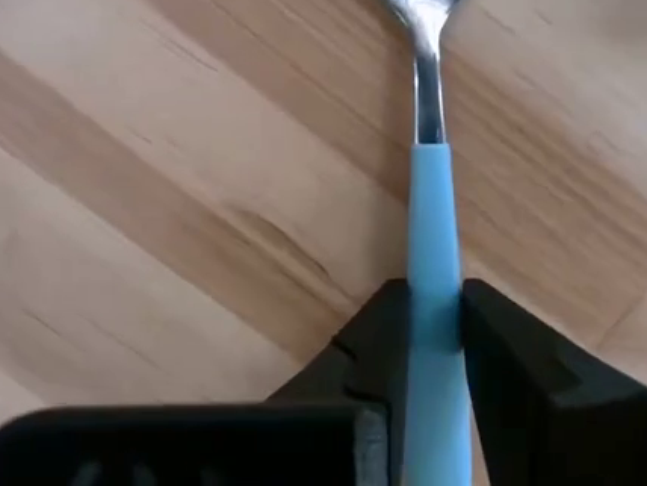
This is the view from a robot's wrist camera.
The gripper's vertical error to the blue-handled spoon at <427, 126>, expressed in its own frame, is 3.6 centimetres up.
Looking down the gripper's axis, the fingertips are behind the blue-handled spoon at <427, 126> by 1.4 centimetres.
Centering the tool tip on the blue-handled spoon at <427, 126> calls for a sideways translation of 0.2 centimetres to the left.
